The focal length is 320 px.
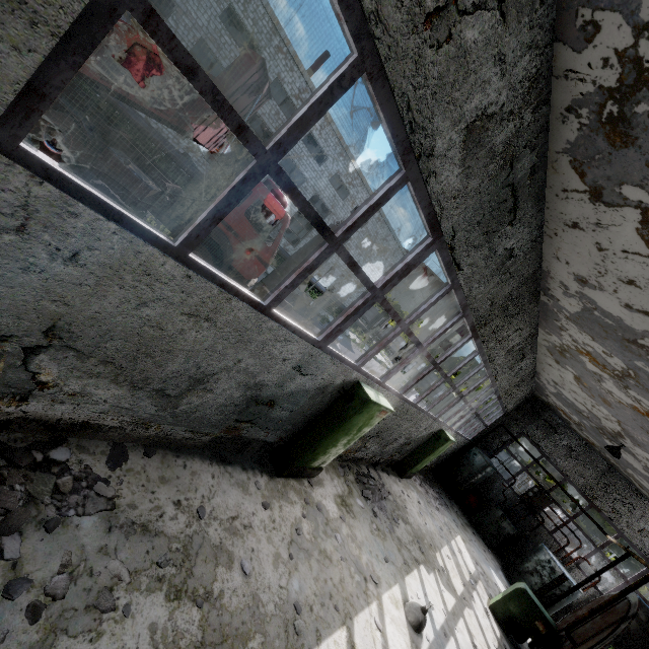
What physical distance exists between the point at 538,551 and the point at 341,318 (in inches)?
653

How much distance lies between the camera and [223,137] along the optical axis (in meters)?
11.0

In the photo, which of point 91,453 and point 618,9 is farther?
point 91,453

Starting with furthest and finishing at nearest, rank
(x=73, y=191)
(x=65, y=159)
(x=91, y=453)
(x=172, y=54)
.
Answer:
1. (x=65, y=159)
2. (x=91, y=453)
3. (x=73, y=191)
4. (x=172, y=54)

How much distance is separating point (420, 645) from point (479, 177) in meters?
8.36

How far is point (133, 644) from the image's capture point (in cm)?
298

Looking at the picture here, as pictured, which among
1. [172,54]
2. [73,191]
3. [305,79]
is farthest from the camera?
[305,79]

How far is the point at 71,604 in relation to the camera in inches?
112

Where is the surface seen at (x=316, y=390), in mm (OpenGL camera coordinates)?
(-139, -1215, -5934)

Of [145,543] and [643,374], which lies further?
[643,374]

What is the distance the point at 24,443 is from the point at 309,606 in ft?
14.5

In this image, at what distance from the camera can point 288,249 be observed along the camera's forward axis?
1297 inches

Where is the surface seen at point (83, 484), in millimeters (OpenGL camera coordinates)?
(-2674, -1774, -3604)

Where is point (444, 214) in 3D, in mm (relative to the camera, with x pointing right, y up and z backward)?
(1624, 1487, -4387)

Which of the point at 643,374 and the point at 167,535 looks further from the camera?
the point at 643,374

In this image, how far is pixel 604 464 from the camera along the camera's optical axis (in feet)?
50.4

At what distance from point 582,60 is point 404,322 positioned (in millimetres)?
3892

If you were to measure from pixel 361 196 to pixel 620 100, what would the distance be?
3140 cm

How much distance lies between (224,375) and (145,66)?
838 cm

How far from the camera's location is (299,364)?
16.8 feet

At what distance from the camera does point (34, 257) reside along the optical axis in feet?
8.13

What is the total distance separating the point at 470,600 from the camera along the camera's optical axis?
9.57 m

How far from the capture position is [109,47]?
7711 mm
